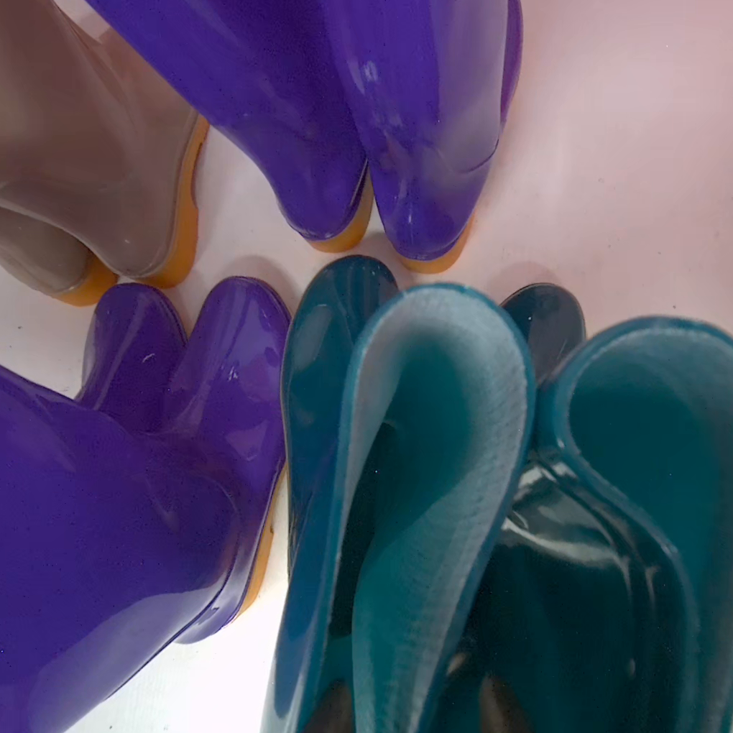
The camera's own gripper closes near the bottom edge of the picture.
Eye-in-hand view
[request] Determine the left-right offset of the purple boot at (0, 534) from the fingertips. I need it in m.
[reply] 0.144 metres left
[request] The purple boot at (0, 534) — depth? I need it in m.
[reply] 0.165 metres
